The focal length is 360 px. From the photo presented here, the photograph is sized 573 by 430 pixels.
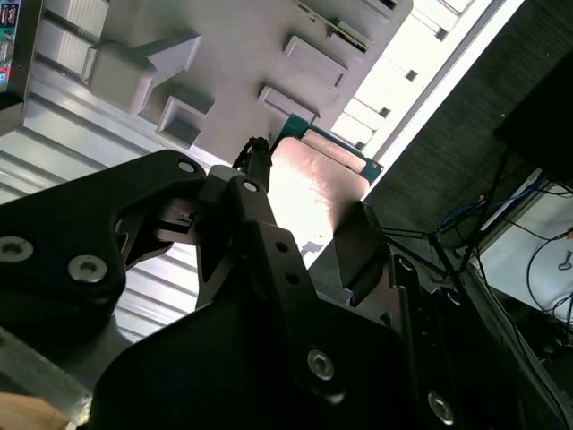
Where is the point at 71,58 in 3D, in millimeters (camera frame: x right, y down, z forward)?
(-195, -140, 320)

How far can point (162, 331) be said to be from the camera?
0.064 meters

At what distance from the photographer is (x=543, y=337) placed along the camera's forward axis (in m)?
1.644

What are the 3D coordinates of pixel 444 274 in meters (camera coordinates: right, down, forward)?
(0.489, 0.192, 1.085)

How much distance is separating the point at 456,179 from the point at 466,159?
0.083 meters

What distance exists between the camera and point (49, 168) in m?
0.378

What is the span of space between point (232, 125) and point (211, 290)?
26.9 cm

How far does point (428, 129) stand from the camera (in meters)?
1.198

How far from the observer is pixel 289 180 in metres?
0.145

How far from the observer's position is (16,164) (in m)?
0.376

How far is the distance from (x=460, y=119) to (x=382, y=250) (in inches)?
48.35

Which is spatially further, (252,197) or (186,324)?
(252,197)

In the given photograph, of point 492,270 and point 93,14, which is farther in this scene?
point 492,270

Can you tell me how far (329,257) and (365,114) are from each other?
119.2 centimetres

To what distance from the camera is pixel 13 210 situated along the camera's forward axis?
66 mm

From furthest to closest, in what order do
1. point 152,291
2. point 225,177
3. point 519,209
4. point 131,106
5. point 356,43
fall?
point 519,209 > point 152,291 > point 356,43 > point 131,106 > point 225,177

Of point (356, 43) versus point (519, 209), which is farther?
point (519, 209)

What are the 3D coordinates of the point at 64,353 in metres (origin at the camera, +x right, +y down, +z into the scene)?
(-0.037, 0.024, 0.059)

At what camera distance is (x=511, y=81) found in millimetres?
1107

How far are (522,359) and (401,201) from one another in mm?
625

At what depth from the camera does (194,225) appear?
0.350 feet

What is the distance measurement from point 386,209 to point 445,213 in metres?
0.234

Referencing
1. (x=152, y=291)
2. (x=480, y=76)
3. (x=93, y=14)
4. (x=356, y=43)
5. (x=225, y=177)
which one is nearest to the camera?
(x=225, y=177)
